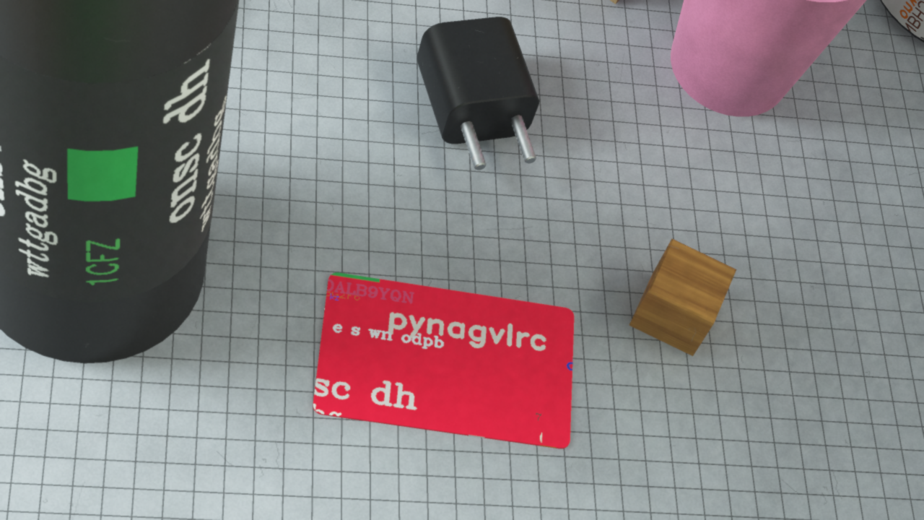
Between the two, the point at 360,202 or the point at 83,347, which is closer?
the point at 83,347

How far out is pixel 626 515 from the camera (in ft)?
1.851

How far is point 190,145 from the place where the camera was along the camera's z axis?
47.6cm

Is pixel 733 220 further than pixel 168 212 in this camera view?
Yes

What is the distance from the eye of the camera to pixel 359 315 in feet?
1.913

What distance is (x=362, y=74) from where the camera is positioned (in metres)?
0.637

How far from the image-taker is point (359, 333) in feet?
1.901

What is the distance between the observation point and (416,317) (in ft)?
1.925

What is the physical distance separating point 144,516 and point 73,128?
0.466 feet

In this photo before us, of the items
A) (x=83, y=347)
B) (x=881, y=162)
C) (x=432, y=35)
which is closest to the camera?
(x=83, y=347)

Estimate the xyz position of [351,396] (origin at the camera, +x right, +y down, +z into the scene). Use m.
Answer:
(-0.036, 0.045, 0.567)

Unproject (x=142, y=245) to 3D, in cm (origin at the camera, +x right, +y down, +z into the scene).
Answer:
(-9.3, -0.4, 50.3)

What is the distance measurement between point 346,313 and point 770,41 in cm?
17.8

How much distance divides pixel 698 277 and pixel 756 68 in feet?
0.294

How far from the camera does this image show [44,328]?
0.538 meters

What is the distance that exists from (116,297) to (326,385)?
80 mm

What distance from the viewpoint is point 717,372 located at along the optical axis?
0.599m
